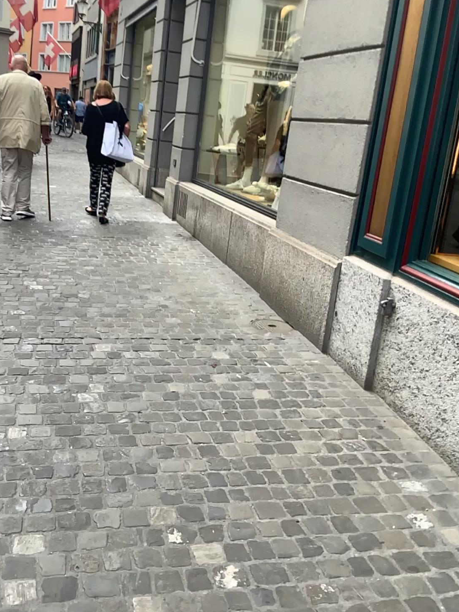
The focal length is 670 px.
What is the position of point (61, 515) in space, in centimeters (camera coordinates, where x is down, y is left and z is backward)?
(69, 55, -222)

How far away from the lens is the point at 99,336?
12.8ft

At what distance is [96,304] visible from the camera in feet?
14.6

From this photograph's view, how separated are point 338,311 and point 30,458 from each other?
2044mm

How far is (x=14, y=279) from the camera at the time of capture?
4780 millimetres

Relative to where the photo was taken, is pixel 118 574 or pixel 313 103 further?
pixel 313 103

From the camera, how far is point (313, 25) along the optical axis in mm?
4426

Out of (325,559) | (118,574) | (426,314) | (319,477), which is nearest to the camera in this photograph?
(118,574)

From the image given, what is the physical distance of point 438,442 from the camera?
9.63 feet

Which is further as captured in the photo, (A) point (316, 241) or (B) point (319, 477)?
(A) point (316, 241)

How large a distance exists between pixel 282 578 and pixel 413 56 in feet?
8.38

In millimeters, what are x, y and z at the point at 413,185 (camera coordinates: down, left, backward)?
(-610, -930, -3393)

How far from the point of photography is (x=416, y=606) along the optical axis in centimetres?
201

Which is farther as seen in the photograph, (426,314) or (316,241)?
(316,241)

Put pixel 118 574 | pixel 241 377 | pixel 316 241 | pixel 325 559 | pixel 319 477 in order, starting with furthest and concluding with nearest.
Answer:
pixel 316 241 > pixel 241 377 > pixel 319 477 > pixel 325 559 > pixel 118 574

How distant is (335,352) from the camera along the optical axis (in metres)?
3.93

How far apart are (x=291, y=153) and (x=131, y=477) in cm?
292

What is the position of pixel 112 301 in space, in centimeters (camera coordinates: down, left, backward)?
(-3, 80, -455)

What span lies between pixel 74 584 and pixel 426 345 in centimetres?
187

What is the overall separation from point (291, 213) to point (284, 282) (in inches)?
19.3

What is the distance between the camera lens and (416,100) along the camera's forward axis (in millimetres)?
3342

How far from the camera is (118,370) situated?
3458 millimetres

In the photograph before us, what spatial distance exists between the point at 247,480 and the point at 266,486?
0.25 ft
